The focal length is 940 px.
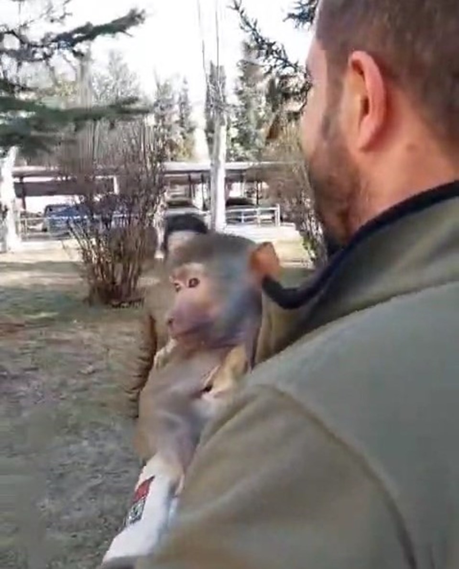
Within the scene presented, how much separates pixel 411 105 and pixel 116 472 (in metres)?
4.77

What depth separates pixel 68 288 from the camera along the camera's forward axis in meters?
16.2

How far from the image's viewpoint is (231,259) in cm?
192

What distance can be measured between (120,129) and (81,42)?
4.37ft

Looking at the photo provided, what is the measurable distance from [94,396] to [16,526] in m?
3.18

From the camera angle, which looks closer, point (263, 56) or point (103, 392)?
point (263, 56)

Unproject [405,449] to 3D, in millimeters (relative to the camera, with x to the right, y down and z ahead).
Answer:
(123, 116, 661)

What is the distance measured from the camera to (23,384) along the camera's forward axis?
328 inches

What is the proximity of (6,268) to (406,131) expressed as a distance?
20.9 m

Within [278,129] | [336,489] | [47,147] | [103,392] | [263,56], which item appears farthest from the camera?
[47,147]

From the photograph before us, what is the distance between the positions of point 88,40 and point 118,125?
124 cm

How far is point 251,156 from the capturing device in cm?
3350

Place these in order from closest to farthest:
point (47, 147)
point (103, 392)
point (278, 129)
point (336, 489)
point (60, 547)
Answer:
point (336, 489), point (278, 129), point (60, 547), point (103, 392), point (47, 147)

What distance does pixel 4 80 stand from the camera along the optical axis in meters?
11.6

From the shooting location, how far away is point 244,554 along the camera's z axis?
0.68 metres

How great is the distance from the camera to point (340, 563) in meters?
0.65

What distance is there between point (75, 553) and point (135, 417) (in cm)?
151

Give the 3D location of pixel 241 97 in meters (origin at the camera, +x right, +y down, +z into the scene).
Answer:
(0.42, -6.67, 33.56)

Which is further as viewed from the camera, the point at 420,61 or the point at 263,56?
the point at 263,56

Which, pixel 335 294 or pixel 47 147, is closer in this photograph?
pixel 335 294

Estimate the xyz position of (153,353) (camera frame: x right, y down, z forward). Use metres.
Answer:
(-0.24, 0.22, 2.97)

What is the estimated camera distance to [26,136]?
36.5 feet

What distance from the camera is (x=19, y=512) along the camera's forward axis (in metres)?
4.67
